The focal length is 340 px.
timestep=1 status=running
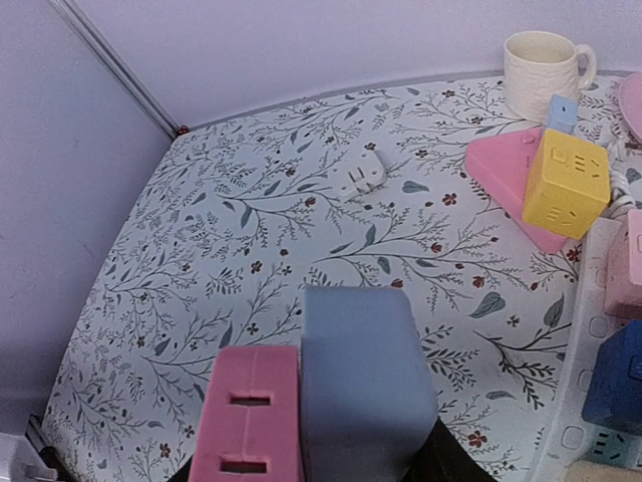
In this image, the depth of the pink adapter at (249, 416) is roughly 5.3 centimeters.
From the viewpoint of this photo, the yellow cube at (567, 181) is 20.1 centimeters away.
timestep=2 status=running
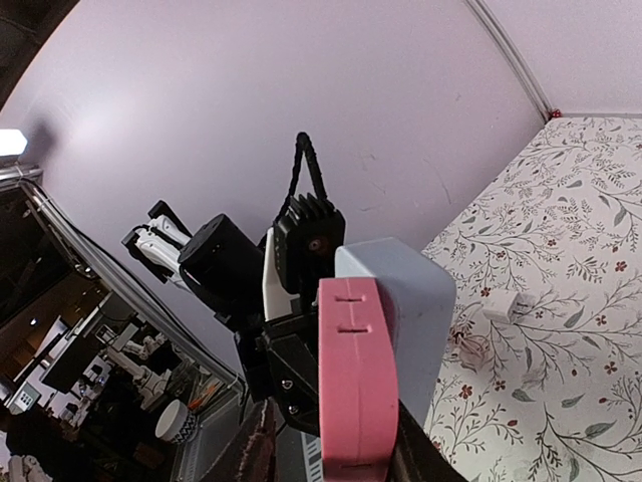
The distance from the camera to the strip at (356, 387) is 7.5 centimeters.
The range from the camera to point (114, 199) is 63.7 centimeters.
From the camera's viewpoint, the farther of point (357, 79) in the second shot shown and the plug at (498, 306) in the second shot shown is point (357, 79) in the second shot shown.
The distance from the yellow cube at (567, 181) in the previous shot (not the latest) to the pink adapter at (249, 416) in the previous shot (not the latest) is 25.1 centimeters.
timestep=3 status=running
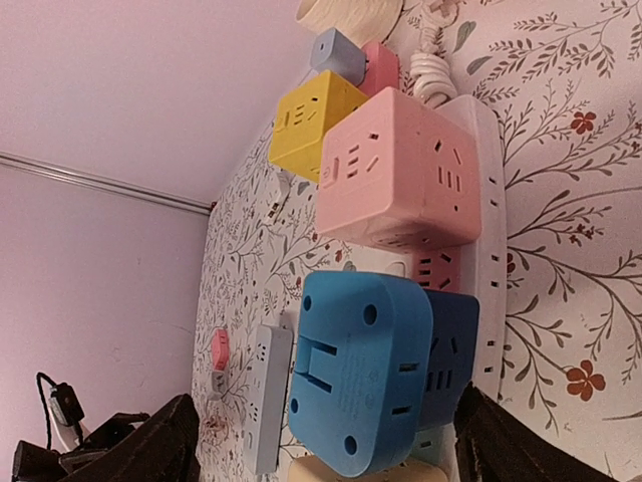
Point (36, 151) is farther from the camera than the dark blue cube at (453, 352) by 57.2 centimeters.
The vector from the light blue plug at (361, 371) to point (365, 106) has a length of 11.6 centimeters.
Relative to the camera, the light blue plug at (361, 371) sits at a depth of 9.2 centimeters.
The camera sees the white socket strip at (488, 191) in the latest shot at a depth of 16.1 centimeters.
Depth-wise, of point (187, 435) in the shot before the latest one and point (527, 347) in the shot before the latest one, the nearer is point (527, 347) in the shot before the latest one.
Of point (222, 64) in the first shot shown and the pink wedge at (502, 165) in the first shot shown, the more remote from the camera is point (222, 64) in the first shot shown.
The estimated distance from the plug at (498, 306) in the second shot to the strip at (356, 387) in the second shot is 39.4 centimeters.
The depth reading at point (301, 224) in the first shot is 41.4 centimeters.
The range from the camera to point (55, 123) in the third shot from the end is 51.7 centimeters.
